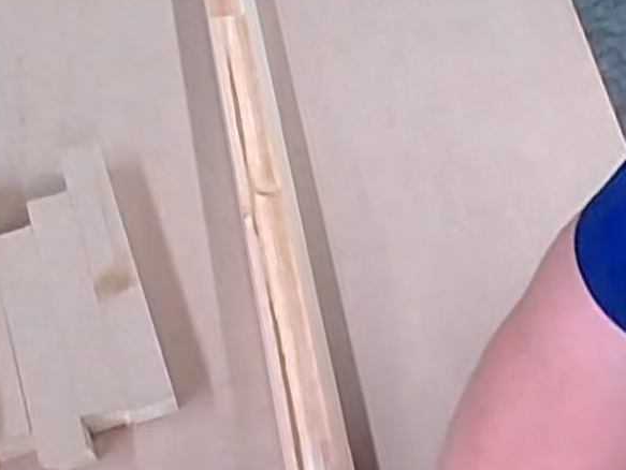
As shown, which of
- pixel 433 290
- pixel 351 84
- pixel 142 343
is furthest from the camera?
pixel 351 84

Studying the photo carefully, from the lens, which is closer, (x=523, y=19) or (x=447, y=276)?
(x=447, y=276)

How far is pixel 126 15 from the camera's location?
70.1 centimetres

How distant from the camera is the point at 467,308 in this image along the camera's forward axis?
0.592 m

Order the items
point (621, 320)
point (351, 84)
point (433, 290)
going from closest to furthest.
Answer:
point (621, 320)
point (433, 290)
point (351, 84)

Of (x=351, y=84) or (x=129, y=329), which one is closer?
(x=129, y=329)

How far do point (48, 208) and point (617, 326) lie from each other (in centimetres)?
40.9

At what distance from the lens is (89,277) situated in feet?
1.795

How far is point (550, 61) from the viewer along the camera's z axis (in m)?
0.699

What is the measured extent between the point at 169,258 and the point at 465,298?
0.212 m

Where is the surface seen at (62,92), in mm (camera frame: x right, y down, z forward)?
(-202, -115, 669)

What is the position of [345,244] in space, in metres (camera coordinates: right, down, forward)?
(0.022, 0.007, 0.601)

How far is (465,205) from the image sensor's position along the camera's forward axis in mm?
641

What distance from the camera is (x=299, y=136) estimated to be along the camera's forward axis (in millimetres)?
629

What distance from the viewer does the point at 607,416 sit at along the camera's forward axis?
11.81 inches

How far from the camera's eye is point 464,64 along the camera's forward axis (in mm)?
699

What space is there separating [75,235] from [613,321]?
1.250 feet

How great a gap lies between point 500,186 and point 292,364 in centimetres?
22.5

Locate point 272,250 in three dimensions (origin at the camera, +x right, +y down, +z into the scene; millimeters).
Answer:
(-28, 11, 578)

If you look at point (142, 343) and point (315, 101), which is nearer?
point (142, 343)

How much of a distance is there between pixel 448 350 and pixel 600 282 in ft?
0.990

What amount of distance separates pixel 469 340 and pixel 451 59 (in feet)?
0.800

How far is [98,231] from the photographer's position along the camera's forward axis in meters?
0.561
